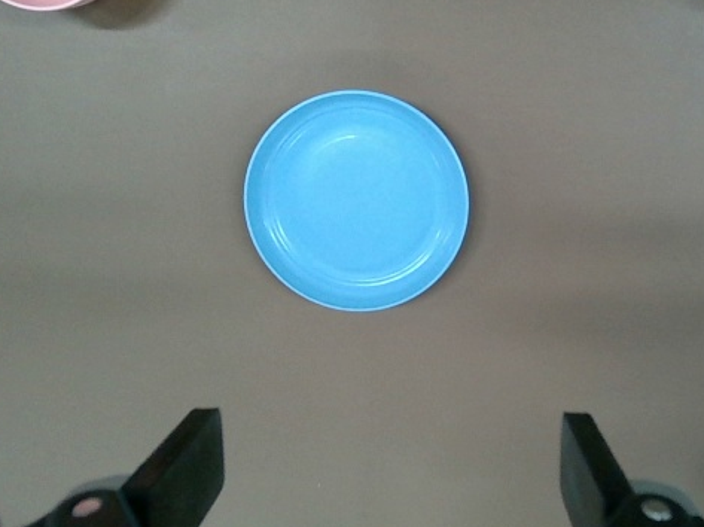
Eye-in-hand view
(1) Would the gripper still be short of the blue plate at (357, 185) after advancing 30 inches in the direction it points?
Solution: Nope.
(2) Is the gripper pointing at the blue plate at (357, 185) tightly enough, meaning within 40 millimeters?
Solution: Nope.
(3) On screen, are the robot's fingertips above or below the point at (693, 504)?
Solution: Above.
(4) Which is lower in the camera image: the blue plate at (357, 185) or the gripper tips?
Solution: The gripper tips.
